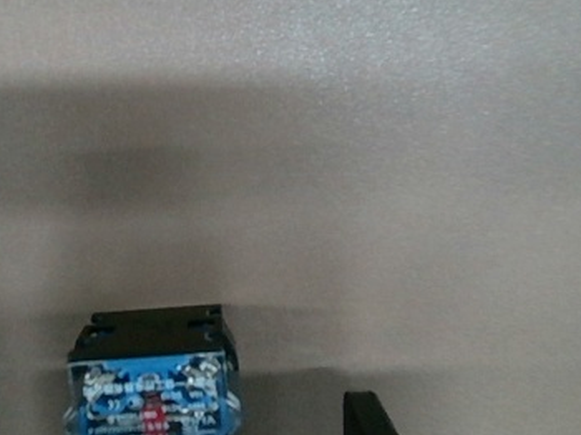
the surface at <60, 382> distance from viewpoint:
160 millimetres.
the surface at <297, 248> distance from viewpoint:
159 millimetres.
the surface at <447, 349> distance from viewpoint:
169 millimetres.
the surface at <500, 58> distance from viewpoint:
155 millimetres.
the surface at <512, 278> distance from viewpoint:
167 millimetres.
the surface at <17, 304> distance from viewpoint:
153 millimetres.
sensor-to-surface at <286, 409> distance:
168 millimetres.
